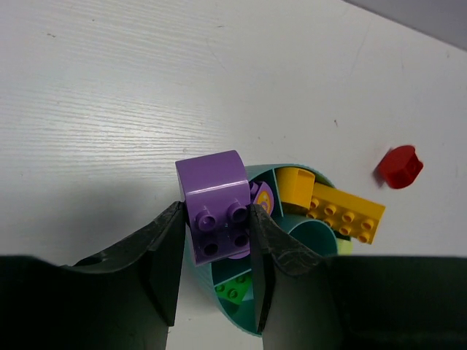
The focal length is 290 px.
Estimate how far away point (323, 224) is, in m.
0.227
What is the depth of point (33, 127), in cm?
24.1
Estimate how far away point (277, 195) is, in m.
0.236
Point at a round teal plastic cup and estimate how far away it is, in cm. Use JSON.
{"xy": [311, 232], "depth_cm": 24.5}
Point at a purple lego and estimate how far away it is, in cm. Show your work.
Location: (214, 187)
Edges: (208, 155), (227, 256)
Size in pixels = √((227 − 208)² + (256 − 155)²) = 103 px
Real size ≈ 5.2 cm
Depth = focal length × real size ÷ size in pixels = 290 × 5.2 ÷ 103 = 14.6 cm
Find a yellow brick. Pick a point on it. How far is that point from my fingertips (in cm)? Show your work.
Where the fingertips would meet: pixel (217, 210), depth ≈ 14.9 cm
Yellow brick: pixel (352, 215), depth ≈ 24.1 cm
Forward = object depth − fingertip depth = 24.1 − 14.9 = 9.2 cm
Right of the fingertips ≈ 11.1 cm
Down from the fingertips ≈ 1.5 cm
Total distance = √(forward² + right² + down²) = √(9.2² + 11.1² + 1.5²) = 14.5 cm
